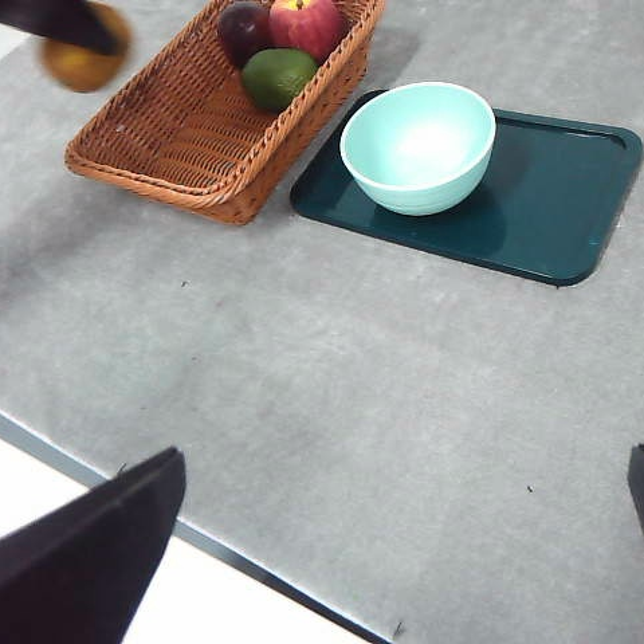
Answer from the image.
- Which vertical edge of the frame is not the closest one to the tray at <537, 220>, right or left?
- left
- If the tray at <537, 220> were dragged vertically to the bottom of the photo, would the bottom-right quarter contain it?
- yes
